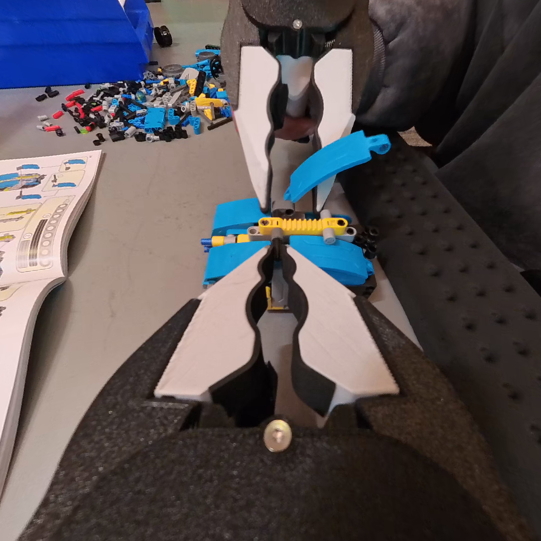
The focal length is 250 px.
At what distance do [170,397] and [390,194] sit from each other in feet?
0.82

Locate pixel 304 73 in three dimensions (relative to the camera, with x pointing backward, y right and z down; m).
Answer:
(-0.184, 0.025, -0.144)

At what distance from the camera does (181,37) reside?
1.911ft

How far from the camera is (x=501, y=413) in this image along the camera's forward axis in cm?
13.4

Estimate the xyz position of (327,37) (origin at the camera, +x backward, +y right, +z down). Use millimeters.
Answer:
(-163, 37, -151)

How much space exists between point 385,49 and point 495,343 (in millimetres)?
273

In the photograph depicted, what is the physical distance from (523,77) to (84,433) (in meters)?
0.34

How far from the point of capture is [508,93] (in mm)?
210

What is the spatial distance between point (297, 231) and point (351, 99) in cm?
8.9

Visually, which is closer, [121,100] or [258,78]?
[258,78]

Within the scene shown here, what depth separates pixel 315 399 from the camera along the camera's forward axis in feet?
0.24

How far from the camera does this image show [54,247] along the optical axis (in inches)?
8.34

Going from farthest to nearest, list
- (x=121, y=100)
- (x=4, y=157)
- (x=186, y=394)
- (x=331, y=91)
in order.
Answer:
1. (x=121, y=100)
2. (x=4, y=157)
3. (x=331, y=91)
4. (x=186, y=394)

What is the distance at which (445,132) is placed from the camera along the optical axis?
1.020 feet

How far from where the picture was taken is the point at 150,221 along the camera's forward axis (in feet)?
0.82

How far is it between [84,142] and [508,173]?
45.5 cm

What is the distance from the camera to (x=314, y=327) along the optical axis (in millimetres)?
82

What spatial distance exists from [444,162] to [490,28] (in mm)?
117

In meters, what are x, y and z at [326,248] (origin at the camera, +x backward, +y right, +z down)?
(-0.154, 0.035, -0.013)

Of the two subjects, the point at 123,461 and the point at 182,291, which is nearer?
the point at 123,461

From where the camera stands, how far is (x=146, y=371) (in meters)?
0.07

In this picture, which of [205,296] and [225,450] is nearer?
[225,450]

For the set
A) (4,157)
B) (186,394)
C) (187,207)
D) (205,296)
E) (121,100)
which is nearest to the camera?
(186,394)
